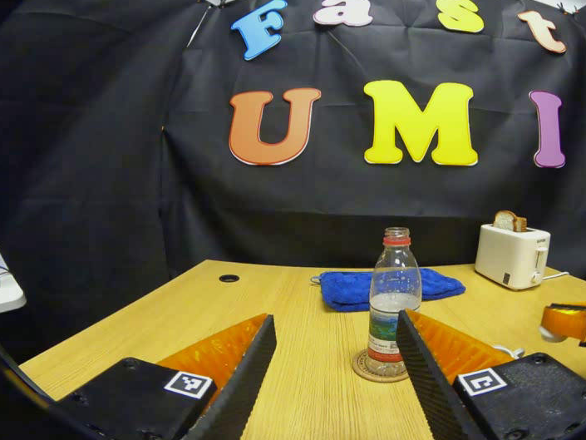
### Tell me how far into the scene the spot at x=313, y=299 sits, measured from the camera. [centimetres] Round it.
52 centimetres

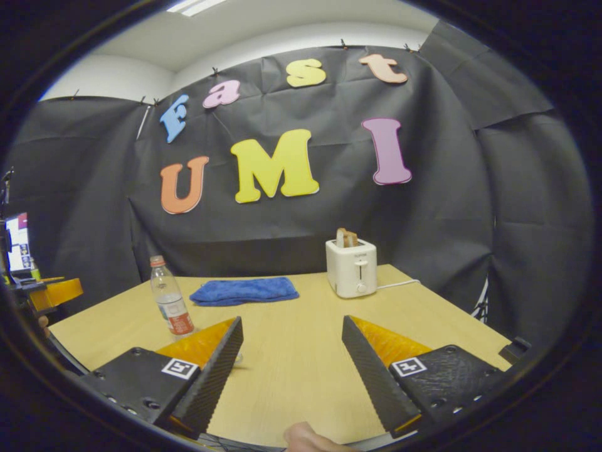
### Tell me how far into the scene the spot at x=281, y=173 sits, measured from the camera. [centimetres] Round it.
78 centimetres

